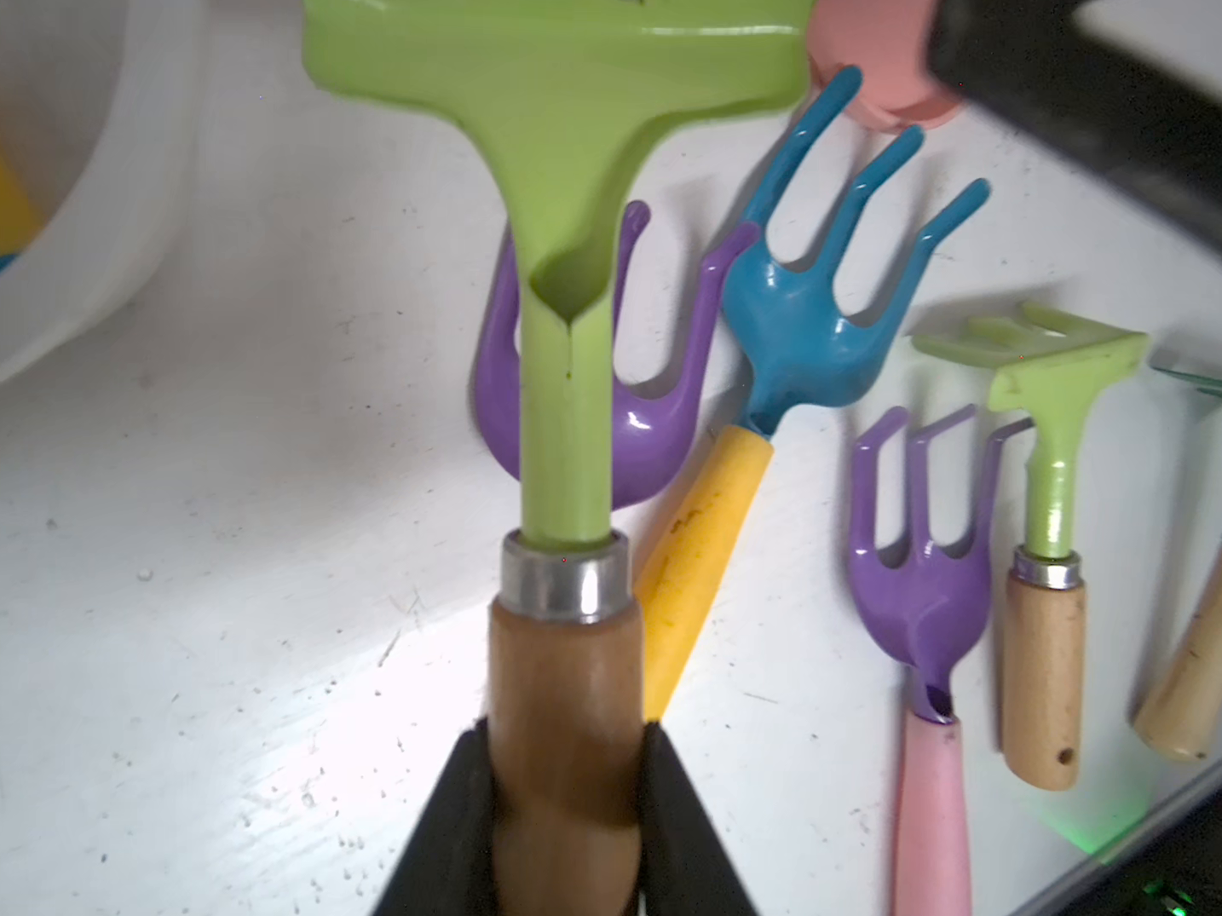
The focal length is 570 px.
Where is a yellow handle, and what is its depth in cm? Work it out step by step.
Location: (678, 580)
Endpoints: (649, 554), (719, 583)
Size in the image = sqrt((719 - 649)^2 + (583 - 554)^2) = 76 px
Real size ≈ 2.2 cm
Depth = focal length * real size / size in the image = 570 * 2.2 / 76 = 16.5 cm
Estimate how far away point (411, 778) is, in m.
0.174
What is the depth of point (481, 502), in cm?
17.5
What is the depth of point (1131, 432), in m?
0.247
